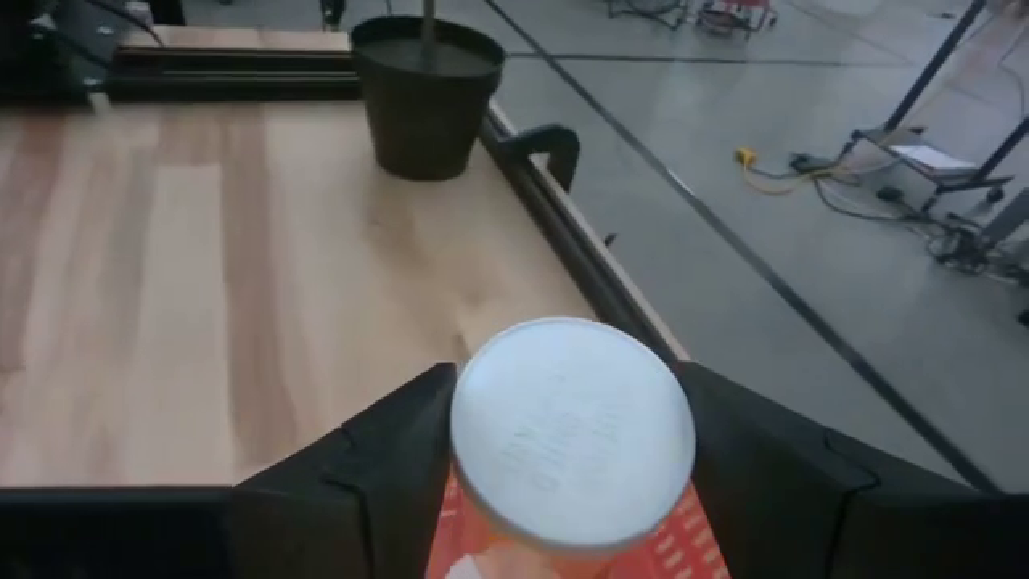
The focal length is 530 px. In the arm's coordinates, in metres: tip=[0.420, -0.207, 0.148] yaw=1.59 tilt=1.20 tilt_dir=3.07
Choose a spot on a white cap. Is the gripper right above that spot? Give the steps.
White cap: pixel (573, 435)
Spot straight below the gripper: (567, 383)
Offset right in the picture ≈ 0.001 m
Offset up in the picture ≈ -0.012 m
Picture right, in the arm's axes = (cos(yaw), sin(yaw)) = (cos(1.59), sin(1.59)) = (-0.019, 1.000)
Picture up, in the arm's axes = (-sin(yaw), cos(yaw)) = (-1.000, -0.019)
Move = offset right · picture right + offset up · picture up = 0.001 · (-0.019, 1.000) + (-0.012) · (-1.000, -0.019) = (0.012, 0.001) m
Goal = tip + move = (0.420, -0.207) + (0.012, 0.001) = (0.432, -0.206) m
Length of the move = √(0.012² + 0.001²) = 0.012 m
Lined up (within 0.02 m)? 0.012 < 0.02, so yes
